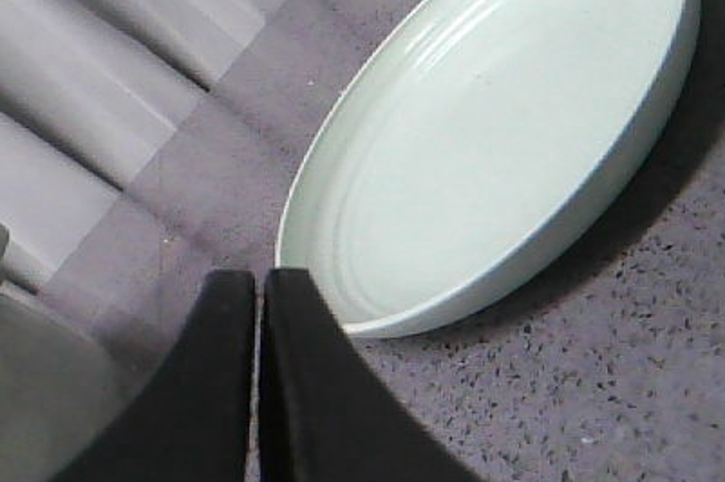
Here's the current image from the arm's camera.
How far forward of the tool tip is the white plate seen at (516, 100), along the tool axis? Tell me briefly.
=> Approx. 8.7 inches.
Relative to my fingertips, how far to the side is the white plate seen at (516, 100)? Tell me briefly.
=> 4.0 inches right, approximately.
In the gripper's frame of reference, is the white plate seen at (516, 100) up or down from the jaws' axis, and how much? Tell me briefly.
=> You'd move 1.9 inches down.
